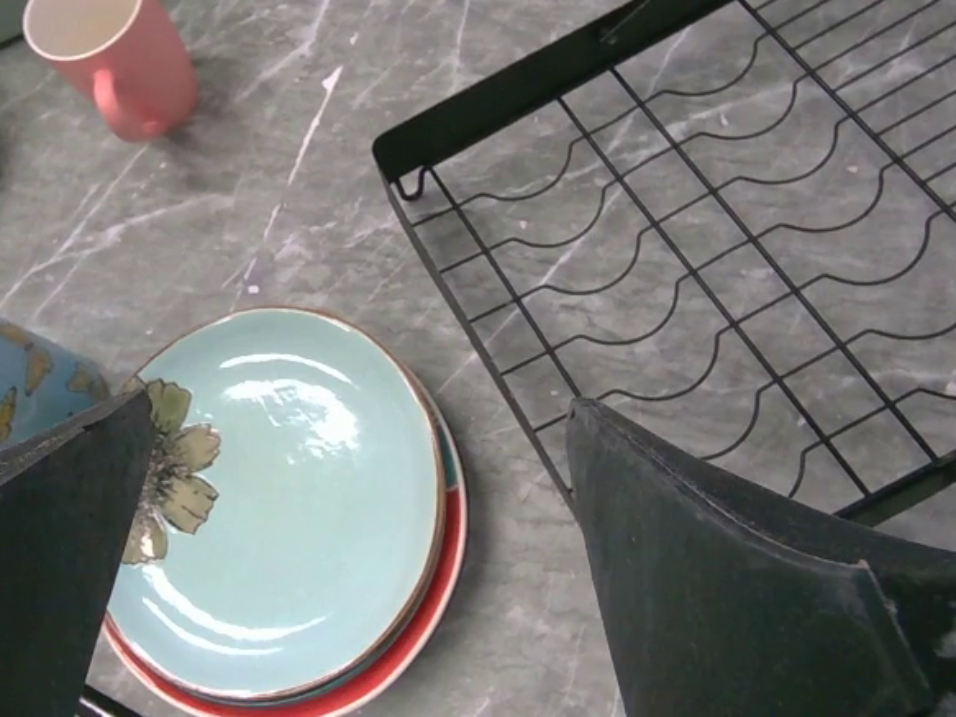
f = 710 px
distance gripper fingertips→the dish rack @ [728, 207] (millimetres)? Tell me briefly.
351 mm in a straight line.

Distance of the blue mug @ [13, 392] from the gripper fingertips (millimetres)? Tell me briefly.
Around 299 mm, I'd say.

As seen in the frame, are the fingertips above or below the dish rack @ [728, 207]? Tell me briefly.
The fingertips appear below the dish rack @ [728, 207] in the frame.

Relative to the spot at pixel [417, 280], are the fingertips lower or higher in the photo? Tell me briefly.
The fingertips are lower in the photo.

